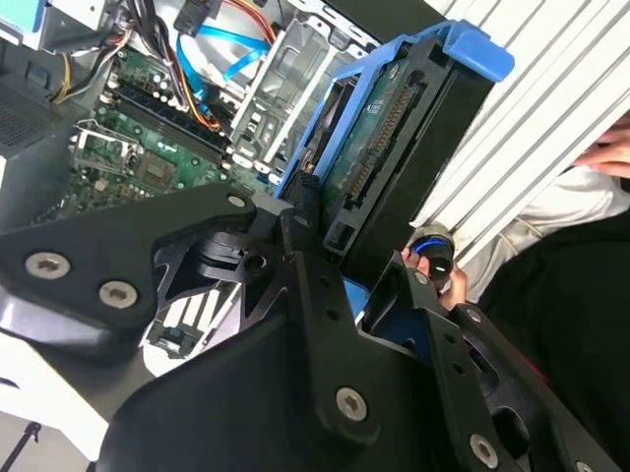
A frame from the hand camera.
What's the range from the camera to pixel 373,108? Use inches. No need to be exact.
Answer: 5
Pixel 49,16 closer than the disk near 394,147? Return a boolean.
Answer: false
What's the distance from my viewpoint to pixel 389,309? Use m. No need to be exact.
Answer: 0.12
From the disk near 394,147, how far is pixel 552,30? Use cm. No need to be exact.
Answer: 43
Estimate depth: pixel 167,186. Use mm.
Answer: 500
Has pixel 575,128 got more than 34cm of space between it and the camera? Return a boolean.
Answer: true
